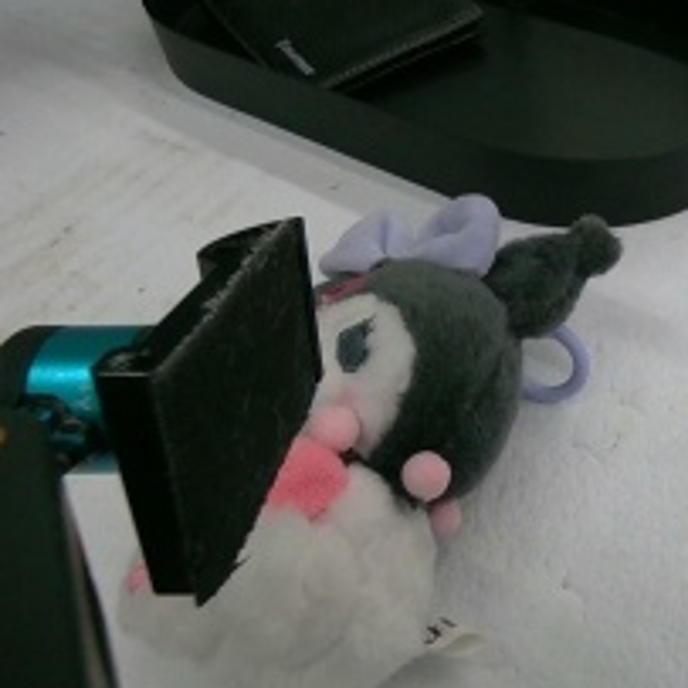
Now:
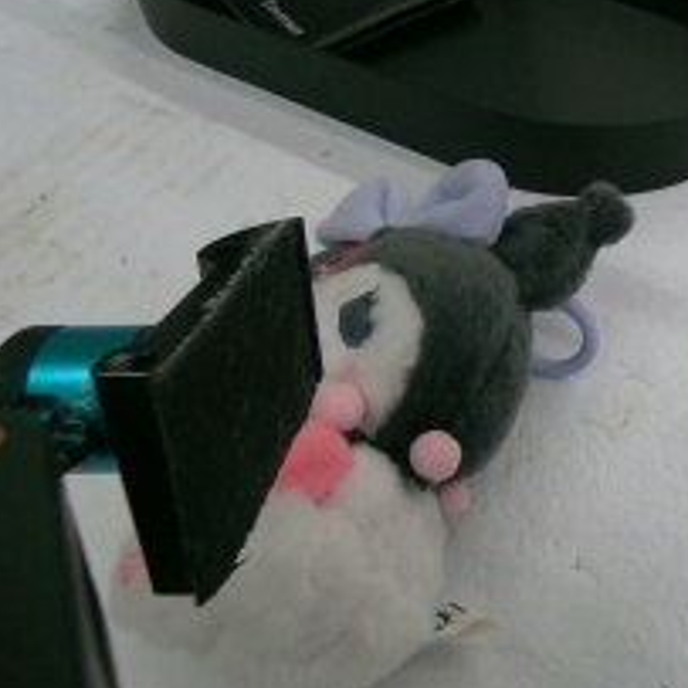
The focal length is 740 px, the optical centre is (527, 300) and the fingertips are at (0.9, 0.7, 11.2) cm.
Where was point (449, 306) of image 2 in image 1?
[440, 334]
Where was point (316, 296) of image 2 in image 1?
[316, 316]
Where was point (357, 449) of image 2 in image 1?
[351, 468]
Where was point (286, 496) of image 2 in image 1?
[281, 511]
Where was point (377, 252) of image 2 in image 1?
[375, 283]
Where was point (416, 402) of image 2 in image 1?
[408, 425]
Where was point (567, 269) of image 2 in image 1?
[555, 299]
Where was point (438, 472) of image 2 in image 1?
[429, 491]
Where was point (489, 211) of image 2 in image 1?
[482, 244]
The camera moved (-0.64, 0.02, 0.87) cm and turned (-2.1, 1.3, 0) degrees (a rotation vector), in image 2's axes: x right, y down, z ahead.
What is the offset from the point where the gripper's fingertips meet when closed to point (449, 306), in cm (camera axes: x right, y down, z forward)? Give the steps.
In image 1: (440, 334)
Lens distortion: small
Without the rotation = (440, 334) rotated by (2.1, -1.3, 0) degrees = (423, 307)
Disparity in x = 423 - 449 = -26 px
Pixels from centre = 423 - 527 = -104 px
Depth = (focal length · move right - pixels from centre · move ahead) / disparity = (740 · (-0.64) - (-104) · 0.87) / (-26) = (-473.6 - (-90.48)) / (-26) = -383.12 / (-26) = 14.7 cm
Right of the camera = (x - centre x) · depth / focal length = (449 - 527) · 14.7 / 740 = -1.5 cm
Down from the camera = (y - centre y) · depth / focal length = (306 - 300) · 14.7 / 740 = 0.1 cm
Offset = (right, down, depth) - fingertips = (-1.5, 0.1, 14.7) - (0.9, 0.7, 11.2) = (-2.4, -0.6, 3.5) cm
If I closed now, would that point be between the fingertips? no
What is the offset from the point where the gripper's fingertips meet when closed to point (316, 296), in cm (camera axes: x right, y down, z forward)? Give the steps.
In image 1: (316, 316)
Lens distortion: small
Without the rotation = (316, 316) rotated by (2.1, -1.3, 0) degrees = (298, 289)
Disparity in x = 298 - 316 = -18 px
Pixels from centre = 298 - 527 = -229 px
Depth = (focal length · move right - pixels from centre · move ahead) / disparity = (740 · (-0.64) - (-229) · 0.87) / (-18) = (-473.6 - (-199.23)) / (-18) = -274.37 / (-18) = 15.2 cm
Right of the camera = (x - centre x) · depth / focal length = (316 - 527) · 15.2 / 740 = -4.3 cm
Down from the camera = (y - centre y) · depth / focal length = (296 - 300) · 15.2 / 740 = -0.1 cm
Offset = (right, down, depth) - fingertips = (-4.3, -0.1, 15.2) - (0.9, 0.7, 11.2) = (-5.2, -0.8, 4.0) cm
If I closed now, would that point be between the fingertips? no
